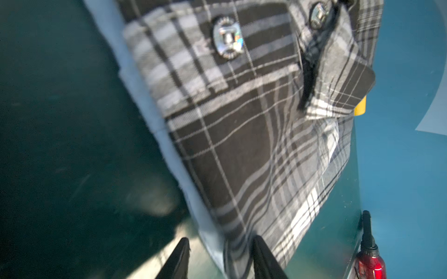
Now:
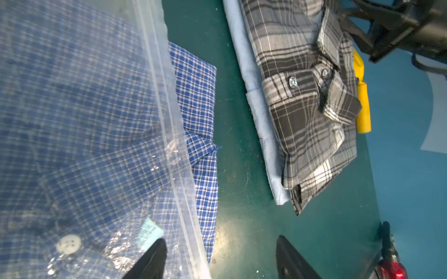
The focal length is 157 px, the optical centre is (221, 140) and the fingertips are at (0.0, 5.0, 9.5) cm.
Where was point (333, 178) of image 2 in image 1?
[320, 210]
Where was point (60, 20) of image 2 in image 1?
out of view
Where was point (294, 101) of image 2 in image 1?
[236, 101]
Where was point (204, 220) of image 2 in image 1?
out of view
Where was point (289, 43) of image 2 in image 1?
out of view
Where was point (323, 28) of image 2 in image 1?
out of view
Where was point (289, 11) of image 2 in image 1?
out of view
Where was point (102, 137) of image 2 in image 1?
out of view
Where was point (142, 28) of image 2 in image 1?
out of view
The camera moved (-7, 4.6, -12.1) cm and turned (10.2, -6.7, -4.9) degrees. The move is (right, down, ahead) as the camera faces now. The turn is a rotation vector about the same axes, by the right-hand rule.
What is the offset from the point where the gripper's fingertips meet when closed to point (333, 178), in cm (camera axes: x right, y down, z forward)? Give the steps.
In image 1: (320, 210)
Lens distortion: small
With the camera's turn undone = (320, 210) rotated by (-10.2, 6.7, 4.9) degrees = (353, 267)
Disparity in y = 267 - 178 = 89 px
Pixels from centre = 267 - 140 = 127 px
Depth = (focal length * move down - pixels from centre * move ahead) / disparity = (157 * 4.6 - 127 * (-12.1)) / 89 = (722.2 - (-1536.7)) / 89 = 2258.9 / 89 = 25.4 cm
Right of the camera ≈ 18.2 cm
Down from the camera ≈ 5.7 cm
From the fingertips = (right, down, depth) - fingertips = (18.2, 5.7, 25.4) - (0.0, 5.0, 9.5) = (18.2, 0.7, 15.9) cm
Between the fingers? no
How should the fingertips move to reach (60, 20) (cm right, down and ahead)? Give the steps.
In image 1: out of view, so can't triangulate
Depth by eye ≈ 11.4 cm
Right of the camera ≈ -11.8 cm
Down from the camera ≈ -8.3 cm
From the fingertips = (right, down, depth) - fingertips = (-11.8, -8.3, 11.4) - (0.0, 5.0, 9.5) = (-11.8, -13.3, 1.9) cm
Between the fingers? no
